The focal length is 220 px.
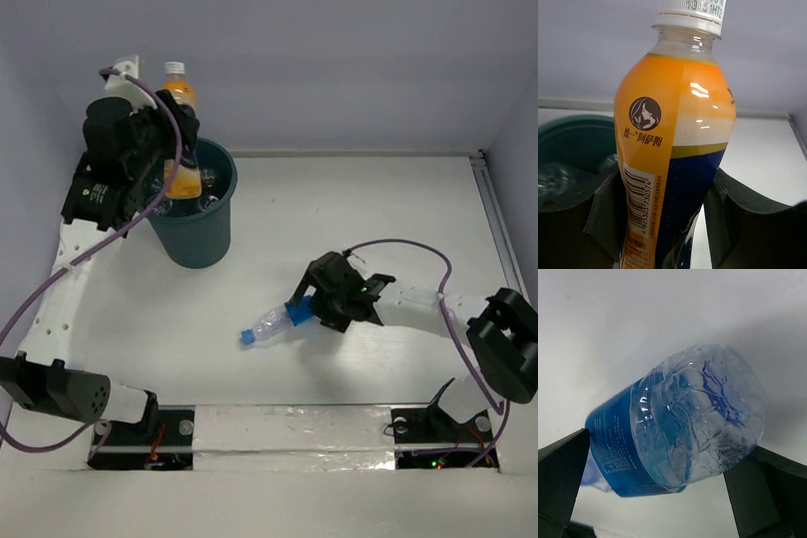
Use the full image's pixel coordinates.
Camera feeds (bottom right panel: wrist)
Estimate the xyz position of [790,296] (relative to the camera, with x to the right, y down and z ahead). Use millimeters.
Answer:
(58, -53, 111)

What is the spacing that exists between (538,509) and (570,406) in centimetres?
16.0

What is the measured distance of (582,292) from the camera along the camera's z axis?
0.522 feet

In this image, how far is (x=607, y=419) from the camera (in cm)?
12.9

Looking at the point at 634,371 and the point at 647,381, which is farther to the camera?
the point at 634,371

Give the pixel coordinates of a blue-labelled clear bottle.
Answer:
[687, 428]

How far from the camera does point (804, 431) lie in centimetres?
13.9

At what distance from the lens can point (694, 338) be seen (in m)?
0.141

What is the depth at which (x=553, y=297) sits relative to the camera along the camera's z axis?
6.80 inches

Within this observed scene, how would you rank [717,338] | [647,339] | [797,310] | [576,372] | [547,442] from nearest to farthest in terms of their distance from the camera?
[797,310] → [717,338] → [647,339] → [576,372] → [547,442]

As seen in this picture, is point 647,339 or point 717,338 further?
point 647,339

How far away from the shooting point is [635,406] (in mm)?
113

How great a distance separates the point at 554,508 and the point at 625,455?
0.041 meters

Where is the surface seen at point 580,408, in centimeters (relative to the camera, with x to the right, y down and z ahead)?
(-9.5, 0.5, 22.4)

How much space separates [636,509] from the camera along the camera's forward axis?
269 millimetres

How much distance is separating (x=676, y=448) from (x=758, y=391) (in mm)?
68

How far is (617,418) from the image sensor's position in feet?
0.399

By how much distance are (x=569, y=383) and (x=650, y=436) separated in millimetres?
143
